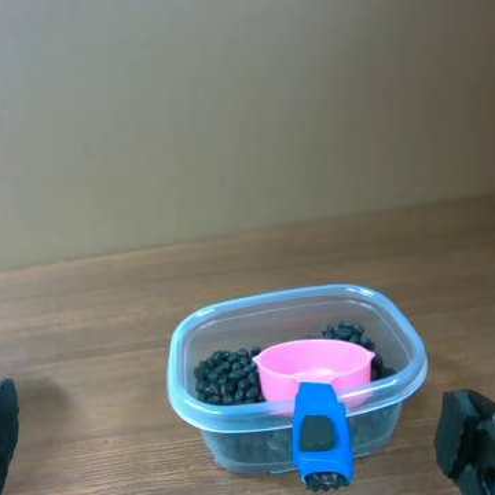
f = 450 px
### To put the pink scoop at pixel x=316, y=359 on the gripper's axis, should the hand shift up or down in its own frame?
down

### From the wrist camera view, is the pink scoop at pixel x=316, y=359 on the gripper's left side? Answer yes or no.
no

